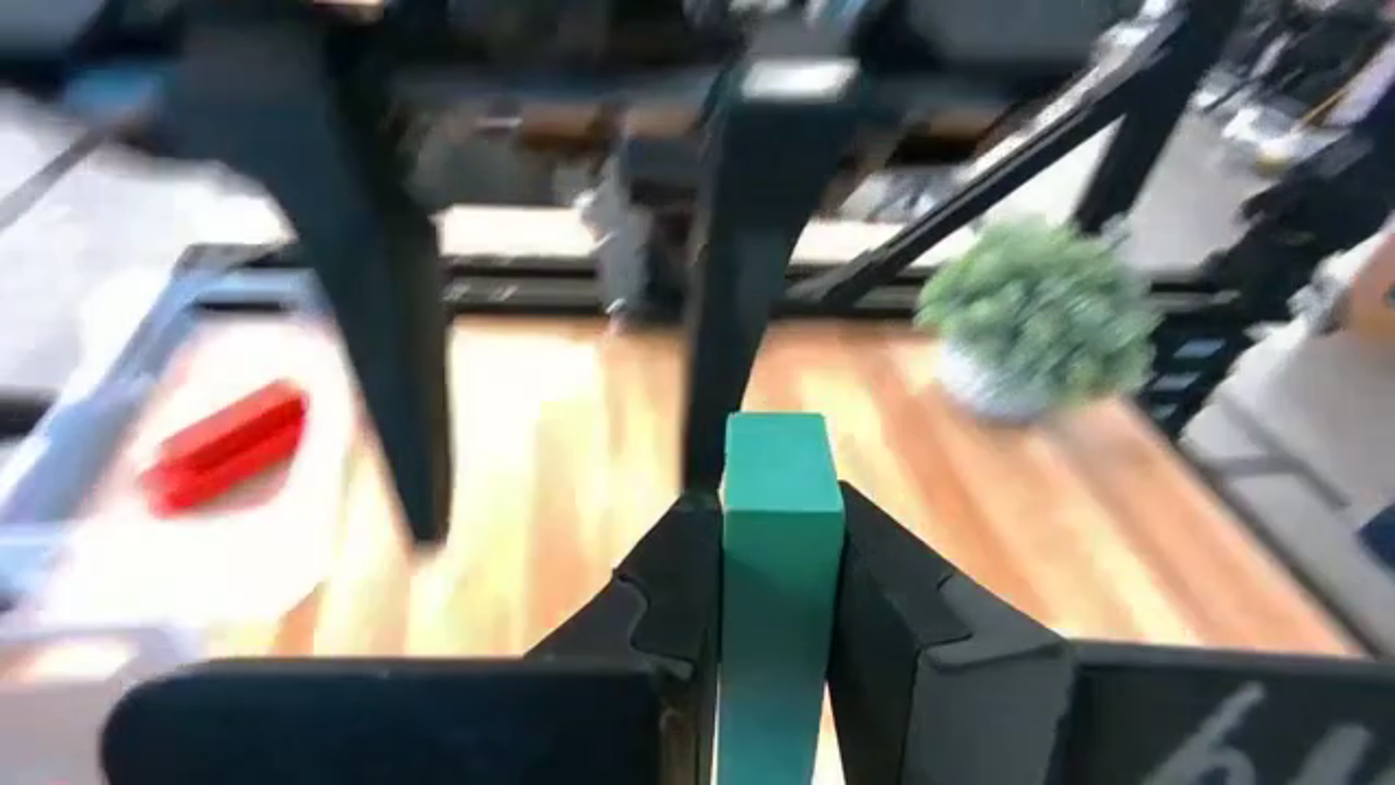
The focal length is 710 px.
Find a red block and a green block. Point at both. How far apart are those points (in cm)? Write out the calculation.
Red block: pixel (219, 445), depth ~ 38.7 cm
Green block: pixel (779, 520), depth ~ 8.2 cm
Offset in the image plane ~ 27.7 cm
Depth offset = 38.7 - 8.2 = 30.5 cm
Distance = sqrt(offset in the image plane**2 + depth offset**2) = sqrt(27.7**2 + 30.5**2) = 41.2 cm
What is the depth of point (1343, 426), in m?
2.08
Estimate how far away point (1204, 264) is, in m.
0.76
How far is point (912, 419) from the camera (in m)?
0.53
